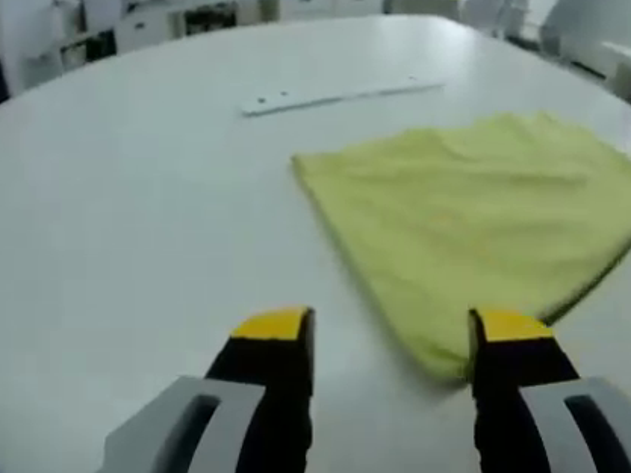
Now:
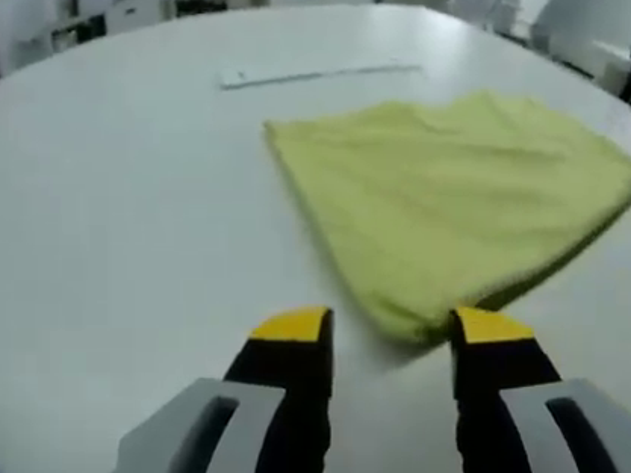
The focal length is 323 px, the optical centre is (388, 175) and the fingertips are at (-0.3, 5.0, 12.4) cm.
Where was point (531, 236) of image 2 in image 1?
[558, 265]
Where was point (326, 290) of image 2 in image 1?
[370, 334]
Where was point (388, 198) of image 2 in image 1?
[422, 236]
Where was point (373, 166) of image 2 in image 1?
[404, 202]
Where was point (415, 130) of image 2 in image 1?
[442, 159]
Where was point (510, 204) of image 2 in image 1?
[538, 234]
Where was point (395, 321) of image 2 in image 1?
[439, 362]
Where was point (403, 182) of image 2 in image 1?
[435, 217]
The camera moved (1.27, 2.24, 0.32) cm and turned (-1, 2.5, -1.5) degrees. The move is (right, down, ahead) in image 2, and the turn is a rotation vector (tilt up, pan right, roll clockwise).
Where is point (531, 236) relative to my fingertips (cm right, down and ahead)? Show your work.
Same point in image 1: (558, 265)
Lens distortion: too large to triangulate
Depth by eye ≈ 20.3 cm
Right of the camera ≈ 9.8 cm
Down from the camera ≈ 4.2 cm
Offset = (right, down, depth) − fingertips = (9.8, 4.2, 20.3) − (-0.3, 5.0, 12.4) = (10.1, -0.8, 7.9) cm
Is that point where the fingertips would close? no
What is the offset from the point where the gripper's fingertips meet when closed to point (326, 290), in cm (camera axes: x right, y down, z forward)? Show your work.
Same point in image 1: (370, 334)
Lens distortion: too large to triangulate
Depth by eye ≈ 15.5 cm
Right of the camera ≈ -3.2 cm
Down from the camera ≈ 5.9 cm
Offset = (right, down, depth) − fingertips = (-3.2, 5.9, 15.5) − (-0.3, 5.0, 12.4) = (-2.9, 0.9, 3.1) cm
Is that point where the fingertips would close? no
